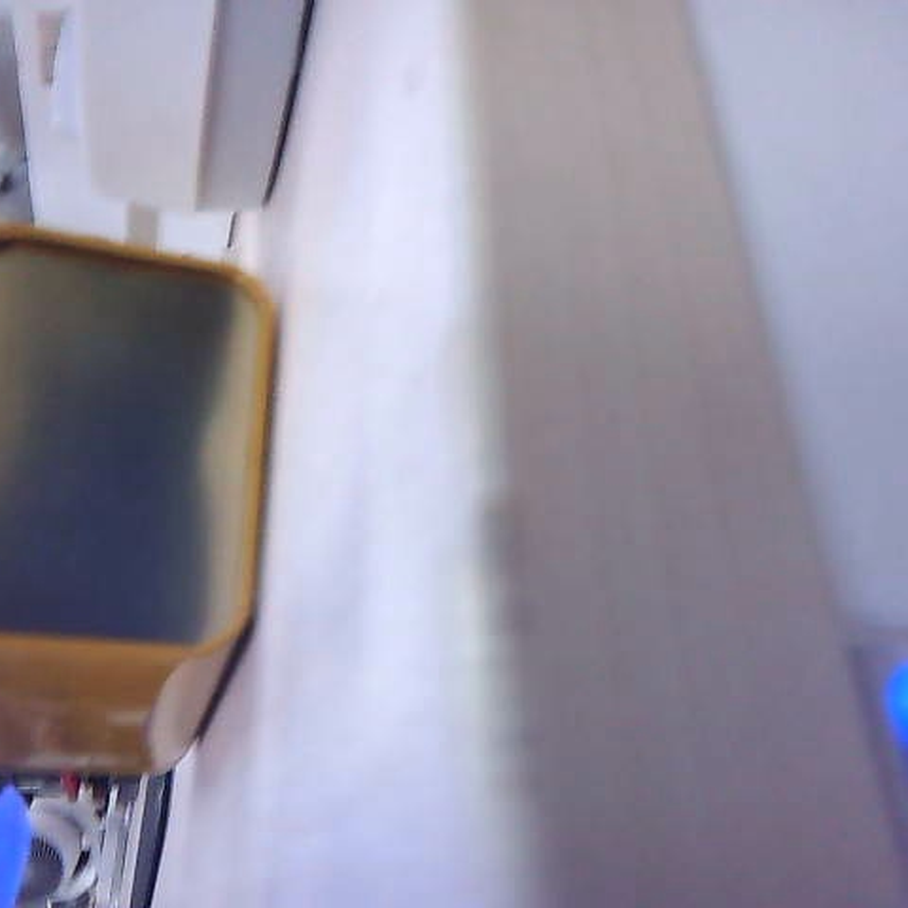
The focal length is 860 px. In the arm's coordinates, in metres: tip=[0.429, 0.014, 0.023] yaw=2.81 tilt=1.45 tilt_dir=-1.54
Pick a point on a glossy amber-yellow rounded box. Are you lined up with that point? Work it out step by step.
Glossy amber-yellow rounded box: at (67, 511)
Spot straight below the gripper: (354, 786)
Error right in the picture ≈ -0.042 m
Error up in the picture ≈ 0.052 m
Picture right, in the arm's axes = (cos(yaw), sin(yaw)) = (cos(2.81), sin(2.81)) = (-0.946, 0.326)
Picture up, in the arm's axes = (-sin(yaw), cos(yaw)) = (-0.326, -0.946)
Move = error right × picture right + error up × picture up = -0.042 × (-0.946, 0.326) + 0.052 × (-0.326, -0.946) = (0.023, -0.063) m
Target = tip + move = (0.429, 0.014) + (0.023, -0.063) = (0.452, -0.049) m
Distance to move = √(0.023² + (-0.063)²) = 0.067 m
Lined up (within 0.02 m)? 0.067 ≥ 0.02, so no
